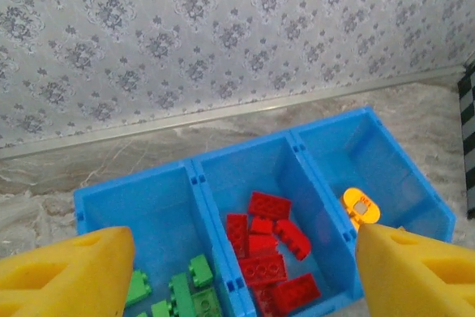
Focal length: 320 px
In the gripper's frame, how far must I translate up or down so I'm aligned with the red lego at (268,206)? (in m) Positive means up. -0.26
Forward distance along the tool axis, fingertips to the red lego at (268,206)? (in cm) 33
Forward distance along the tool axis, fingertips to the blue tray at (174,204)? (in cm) 33
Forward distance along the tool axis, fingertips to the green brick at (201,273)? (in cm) 22
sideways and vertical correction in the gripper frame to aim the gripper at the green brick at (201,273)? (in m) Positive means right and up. [-0.05, -0.28]
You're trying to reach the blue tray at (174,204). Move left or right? left
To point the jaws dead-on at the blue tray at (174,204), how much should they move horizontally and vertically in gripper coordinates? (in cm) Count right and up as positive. [-11, -26]
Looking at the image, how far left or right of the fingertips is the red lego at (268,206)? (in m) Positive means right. 0.04
